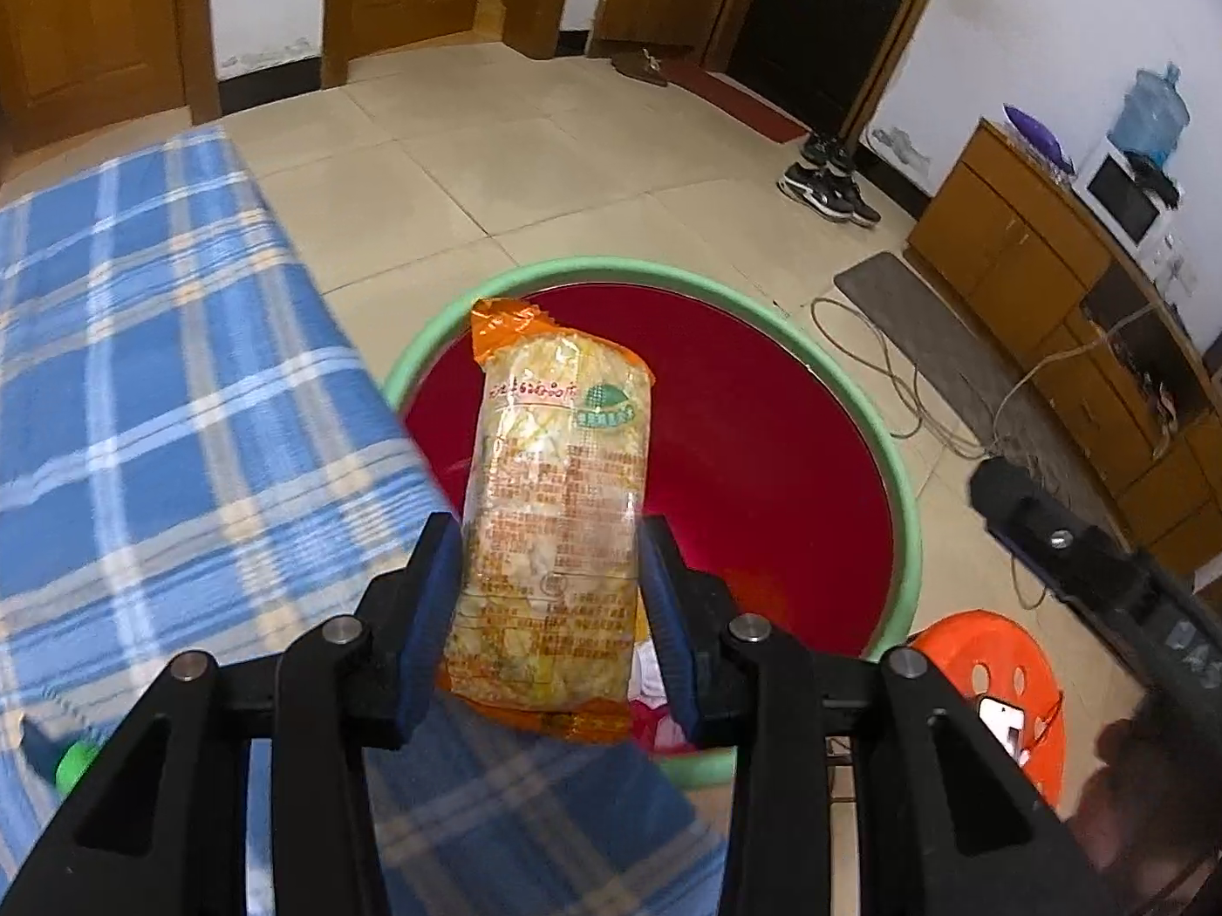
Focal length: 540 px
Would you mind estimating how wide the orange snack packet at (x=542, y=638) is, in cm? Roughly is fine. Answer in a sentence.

The real width of the orange snack packet at (x=542, y=638) is roughly 4 cm.

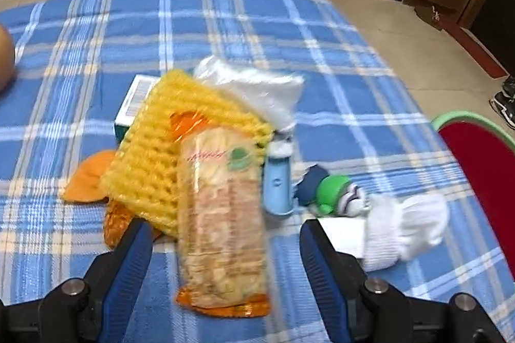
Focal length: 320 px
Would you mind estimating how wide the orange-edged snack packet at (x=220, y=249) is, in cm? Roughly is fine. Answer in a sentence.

The real width of the orange-edged snack packet at (x=220, y=249) is roughly 4 cm.

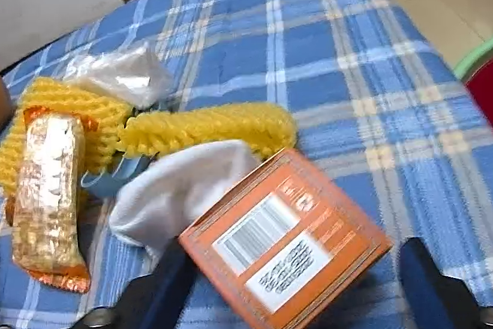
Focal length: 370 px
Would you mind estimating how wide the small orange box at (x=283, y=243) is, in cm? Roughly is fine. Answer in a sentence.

The real width of the small orange box at (x=283, y=243) is roughly 4 cm.

